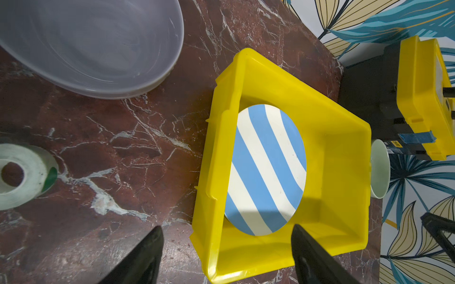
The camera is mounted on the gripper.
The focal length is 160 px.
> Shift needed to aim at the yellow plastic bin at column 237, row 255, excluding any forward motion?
right: 1.4cm and down: 11.4cm
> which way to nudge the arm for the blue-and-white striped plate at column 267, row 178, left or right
right
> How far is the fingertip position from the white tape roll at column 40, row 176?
18.4cm
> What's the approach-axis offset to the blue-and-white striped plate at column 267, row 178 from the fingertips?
15.8cm
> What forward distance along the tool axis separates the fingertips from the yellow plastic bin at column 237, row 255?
5.3cm
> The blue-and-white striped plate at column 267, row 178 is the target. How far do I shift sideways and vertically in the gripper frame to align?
right: 7.2cm and down: 8.9cm
